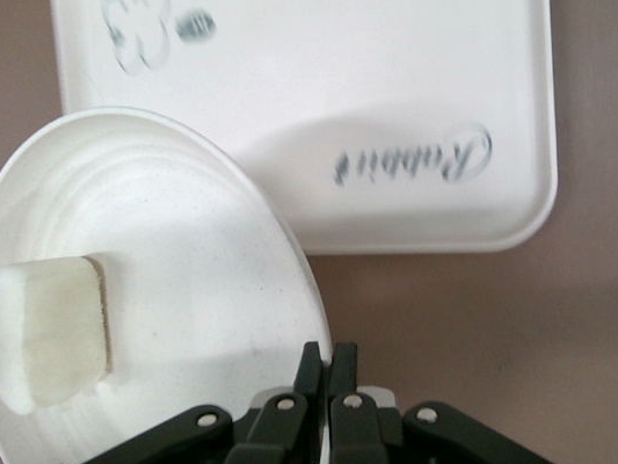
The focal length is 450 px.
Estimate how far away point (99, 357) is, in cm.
19.1
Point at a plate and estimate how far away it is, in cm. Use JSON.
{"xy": [160, 237], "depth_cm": 17.6}
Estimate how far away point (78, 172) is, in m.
0.18
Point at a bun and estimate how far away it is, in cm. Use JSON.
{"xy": [51, 330], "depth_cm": 18.6}
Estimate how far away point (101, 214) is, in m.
0.18
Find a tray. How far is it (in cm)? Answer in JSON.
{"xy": [334, 63], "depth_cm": 24.9}
